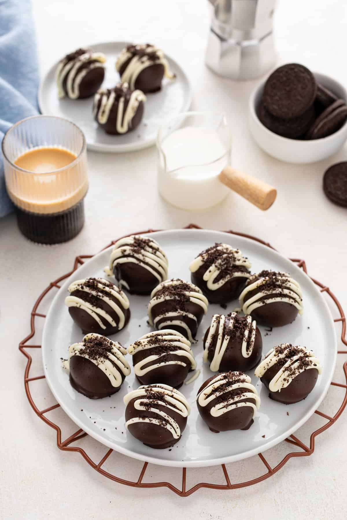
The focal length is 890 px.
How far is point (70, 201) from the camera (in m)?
0.718
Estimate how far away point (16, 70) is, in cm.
82.0
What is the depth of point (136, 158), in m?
0.814
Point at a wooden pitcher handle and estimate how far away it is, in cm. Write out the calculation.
Location: (248, 187)
Endpoints: (220, 171), (273, 201)
Span in the image = √((273 - 220)² + (201 - 171)²) = 61 px
Physical span ≈ 5.0 cm
Distance = focal length · physical span / span in the image = 890 · 5.0 / 61 = 73.0 cm
